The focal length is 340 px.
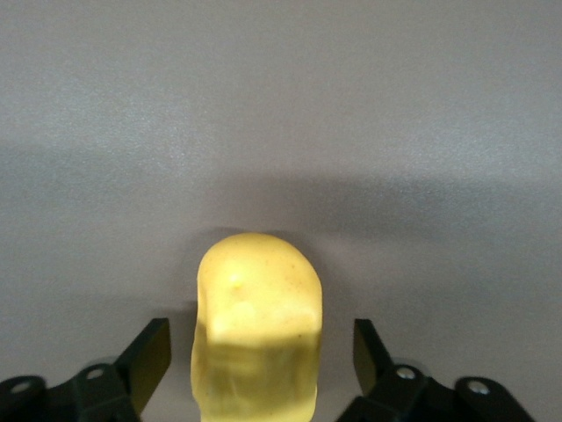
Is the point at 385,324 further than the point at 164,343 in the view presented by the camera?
Yes

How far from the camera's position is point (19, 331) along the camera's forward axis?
165 mm

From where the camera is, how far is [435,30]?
0.16 m

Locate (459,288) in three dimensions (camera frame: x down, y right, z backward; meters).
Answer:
(0.037, 0.088, -0.170)

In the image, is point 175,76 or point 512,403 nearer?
point 512,403

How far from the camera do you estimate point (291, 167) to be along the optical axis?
0.531 feet

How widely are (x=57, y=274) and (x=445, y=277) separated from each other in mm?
190

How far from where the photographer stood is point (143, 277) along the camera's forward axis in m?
0.17

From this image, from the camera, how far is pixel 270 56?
6.16 inches

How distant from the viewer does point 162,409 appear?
0.17 metres

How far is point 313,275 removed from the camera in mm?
144

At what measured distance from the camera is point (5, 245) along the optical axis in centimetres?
16.1

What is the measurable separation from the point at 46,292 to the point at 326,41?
179 millimetres

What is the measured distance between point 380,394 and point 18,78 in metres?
0.20

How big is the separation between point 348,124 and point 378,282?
3.09 inches

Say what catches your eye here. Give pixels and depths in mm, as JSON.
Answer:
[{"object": "potato", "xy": [256, 330], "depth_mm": 132}]

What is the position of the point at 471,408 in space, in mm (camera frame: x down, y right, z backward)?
(52, 50, -91)

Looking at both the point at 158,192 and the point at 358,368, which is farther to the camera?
the point at 158,192
